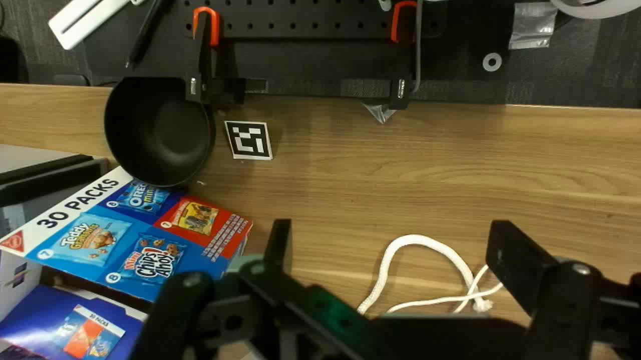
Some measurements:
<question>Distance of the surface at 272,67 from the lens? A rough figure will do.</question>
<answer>About 18 inches</answer>
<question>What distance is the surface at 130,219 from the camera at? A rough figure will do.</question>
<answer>About 20 inches</answer>
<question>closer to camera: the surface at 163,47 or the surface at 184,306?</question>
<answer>The surface at 184,306</answer>
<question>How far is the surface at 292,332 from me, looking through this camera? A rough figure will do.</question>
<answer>About 4 inches</answer>
